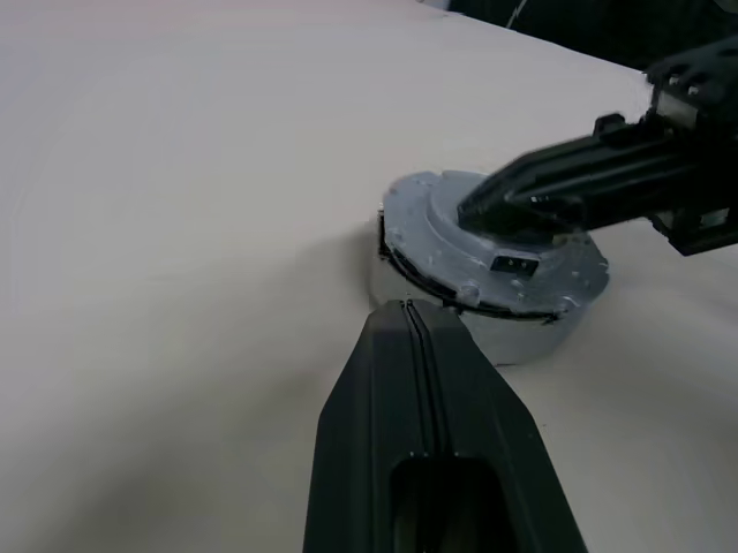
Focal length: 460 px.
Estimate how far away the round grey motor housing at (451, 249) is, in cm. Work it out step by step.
True size ≈ 8.7 cm
Endpoints: (380, 212), (580, 316)
Size in the image = sqrt((580 - 380)^2 + (316 - 212)^2) = 225 px
Distance = focal length * true size / size in the image = 460 * 8.7 / 225 = 17.8 cm
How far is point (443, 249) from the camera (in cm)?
17.3
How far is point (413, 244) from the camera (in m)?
0.173
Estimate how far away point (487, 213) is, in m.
0.168
